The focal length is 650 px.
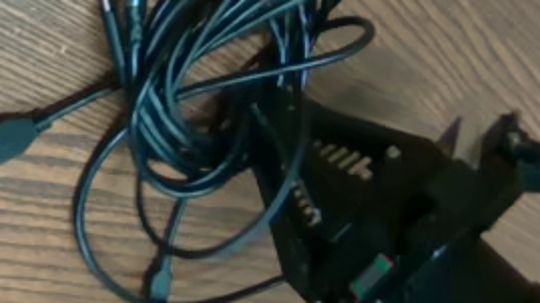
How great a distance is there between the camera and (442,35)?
416mm

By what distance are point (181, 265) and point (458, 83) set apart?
0.219m

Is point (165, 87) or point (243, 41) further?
point (243, 41)

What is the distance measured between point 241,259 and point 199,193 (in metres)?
0.083

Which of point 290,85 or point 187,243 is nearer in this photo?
point 290,85

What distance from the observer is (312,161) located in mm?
290

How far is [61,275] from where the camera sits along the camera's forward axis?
1.000 feet

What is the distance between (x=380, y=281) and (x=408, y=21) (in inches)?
6.88

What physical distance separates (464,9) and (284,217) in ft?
0.643

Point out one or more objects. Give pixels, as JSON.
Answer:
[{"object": "cables", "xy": [211, 87]}]

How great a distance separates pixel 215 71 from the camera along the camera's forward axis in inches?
12.31

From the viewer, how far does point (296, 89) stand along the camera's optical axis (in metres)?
0.312

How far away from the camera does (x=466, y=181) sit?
283 millimetres

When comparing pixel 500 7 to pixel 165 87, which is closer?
pixel 165 87

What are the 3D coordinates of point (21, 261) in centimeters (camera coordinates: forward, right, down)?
(28.5, -11.3, 5.1)

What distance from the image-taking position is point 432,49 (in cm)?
41.6

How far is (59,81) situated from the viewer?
258mm

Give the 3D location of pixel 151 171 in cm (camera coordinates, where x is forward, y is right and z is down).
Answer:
(29.9, -5.5, 0.9)
